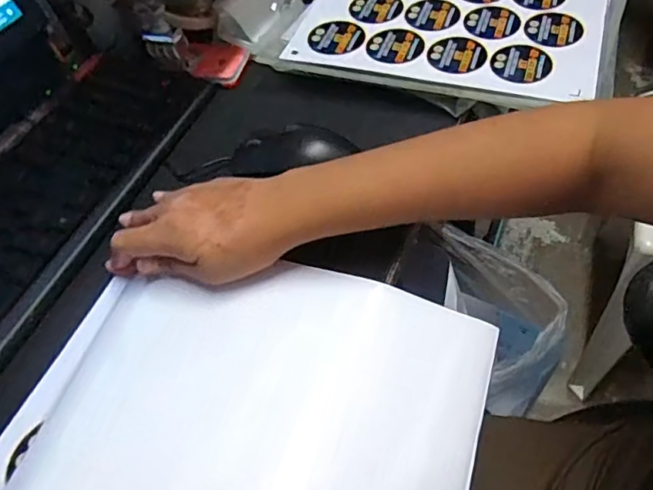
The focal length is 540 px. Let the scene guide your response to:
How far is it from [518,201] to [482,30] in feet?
0.852

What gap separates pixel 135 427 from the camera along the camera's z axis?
0.374 meters

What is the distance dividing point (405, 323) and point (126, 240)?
204 mm

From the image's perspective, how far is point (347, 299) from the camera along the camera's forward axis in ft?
1.299

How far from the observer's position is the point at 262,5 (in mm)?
588

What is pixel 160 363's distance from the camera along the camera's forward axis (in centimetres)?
39.5

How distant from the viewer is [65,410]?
38.8 cm

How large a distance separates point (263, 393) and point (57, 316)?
17.0 cm

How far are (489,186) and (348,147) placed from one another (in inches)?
6.33

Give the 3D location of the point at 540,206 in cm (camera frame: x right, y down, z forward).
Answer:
(14.4, -2.6, 34.2)

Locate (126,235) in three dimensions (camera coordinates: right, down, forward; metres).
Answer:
(-0.135, -0.007, 0.402)

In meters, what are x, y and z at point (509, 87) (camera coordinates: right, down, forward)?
(0.166, -0.143, 0.461)

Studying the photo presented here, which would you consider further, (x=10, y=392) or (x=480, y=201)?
(x=10, y=392)

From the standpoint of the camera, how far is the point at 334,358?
1.270 feet

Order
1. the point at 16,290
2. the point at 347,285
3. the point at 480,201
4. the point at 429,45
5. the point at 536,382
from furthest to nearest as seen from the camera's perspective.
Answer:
the point at 536,382 > the point at 429,45 > the point at 16,290 > the point at 347,285 > the point at 480,201

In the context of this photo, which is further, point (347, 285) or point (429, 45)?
point (429, 45)

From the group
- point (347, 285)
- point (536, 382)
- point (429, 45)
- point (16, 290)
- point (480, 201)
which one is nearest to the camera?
point (480, 201)

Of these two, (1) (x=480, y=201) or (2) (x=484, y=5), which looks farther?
(2) (x=484, y=5)

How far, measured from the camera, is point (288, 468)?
14.09 inches

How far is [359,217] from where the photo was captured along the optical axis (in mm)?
372

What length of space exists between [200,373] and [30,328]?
0.442 ft

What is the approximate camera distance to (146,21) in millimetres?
545

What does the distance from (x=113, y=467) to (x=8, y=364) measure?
119 millimetres
